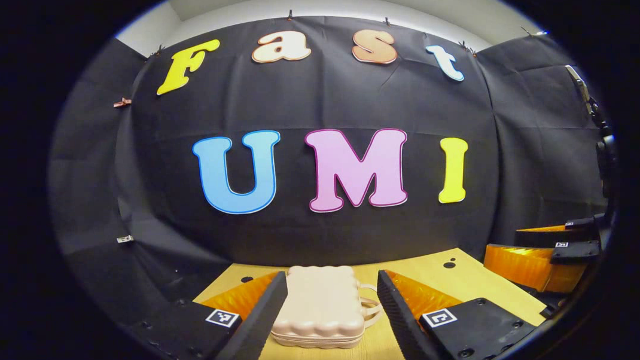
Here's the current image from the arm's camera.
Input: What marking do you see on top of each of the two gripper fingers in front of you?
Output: Each one has a square black-and-white marker on it.
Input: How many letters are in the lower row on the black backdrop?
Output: Three letters.
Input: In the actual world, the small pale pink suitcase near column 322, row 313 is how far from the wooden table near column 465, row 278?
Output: about 59.3 centimeters
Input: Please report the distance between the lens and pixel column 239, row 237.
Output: about 61.7 centimeters
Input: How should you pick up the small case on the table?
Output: Grip its handle gently and lift slowly.
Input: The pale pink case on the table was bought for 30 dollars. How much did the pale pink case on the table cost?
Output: 30 dollars.
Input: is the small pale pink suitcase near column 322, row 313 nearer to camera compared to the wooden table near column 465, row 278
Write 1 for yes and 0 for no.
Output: 1
